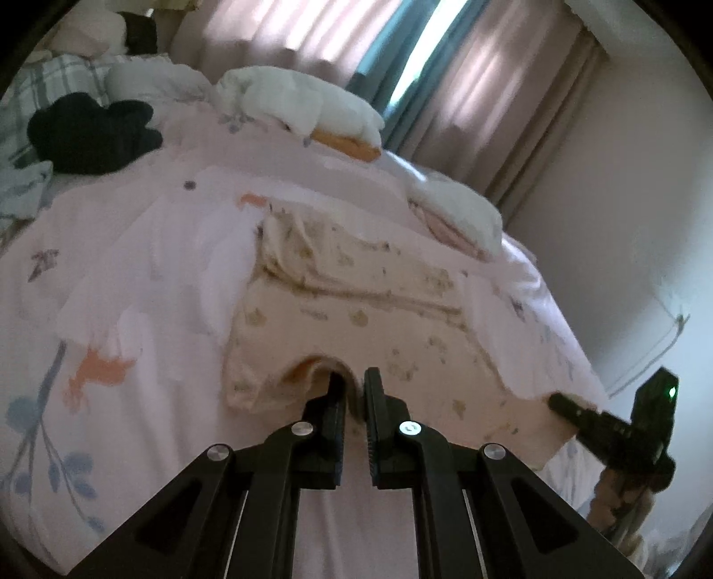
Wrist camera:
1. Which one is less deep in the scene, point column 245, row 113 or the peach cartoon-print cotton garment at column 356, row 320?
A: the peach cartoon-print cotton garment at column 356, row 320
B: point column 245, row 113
A
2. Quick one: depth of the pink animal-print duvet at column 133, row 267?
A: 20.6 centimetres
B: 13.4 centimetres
A
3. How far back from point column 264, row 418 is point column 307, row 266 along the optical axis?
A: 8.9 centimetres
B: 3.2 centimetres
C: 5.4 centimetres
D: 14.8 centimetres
D
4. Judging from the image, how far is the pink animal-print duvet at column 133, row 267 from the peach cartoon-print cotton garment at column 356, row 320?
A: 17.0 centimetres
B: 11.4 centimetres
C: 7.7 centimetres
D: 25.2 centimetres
D
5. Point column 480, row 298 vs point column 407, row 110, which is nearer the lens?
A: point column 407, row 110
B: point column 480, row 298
B
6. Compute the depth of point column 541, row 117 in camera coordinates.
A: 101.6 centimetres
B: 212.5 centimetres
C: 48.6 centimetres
A
